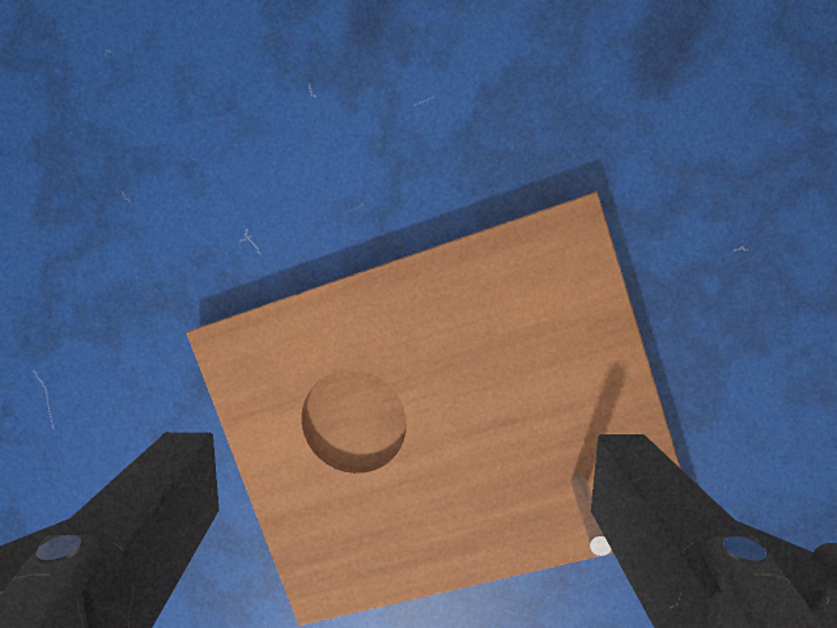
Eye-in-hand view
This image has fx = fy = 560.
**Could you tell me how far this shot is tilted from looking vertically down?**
about 11 degrees

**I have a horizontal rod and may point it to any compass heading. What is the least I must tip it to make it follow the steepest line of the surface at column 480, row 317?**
about 0 degrees

